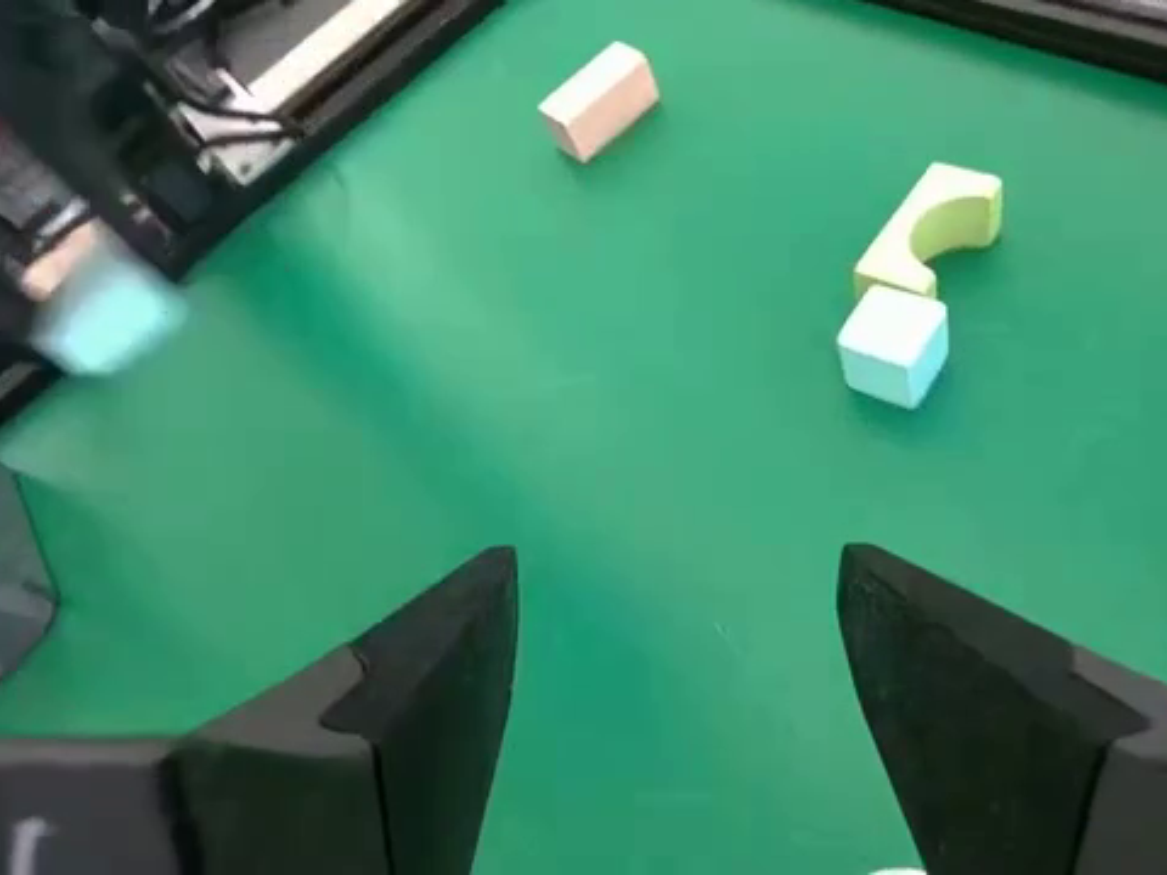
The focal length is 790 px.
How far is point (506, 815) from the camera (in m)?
0.28
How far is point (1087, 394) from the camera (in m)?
0.28
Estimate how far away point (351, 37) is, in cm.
61.5
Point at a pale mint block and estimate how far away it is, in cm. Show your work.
Position in the image: (895, 326)
Edges: (841, 327), (945, 361)
Span in pixels = √((945 − 841)² + (361 − 327)²) = 109 px
True span ≈ 4.1 cm
Depth = focal length × true span ÷ span in pixels = 790 × 4.1 ÷ 109 = 29.7 cm
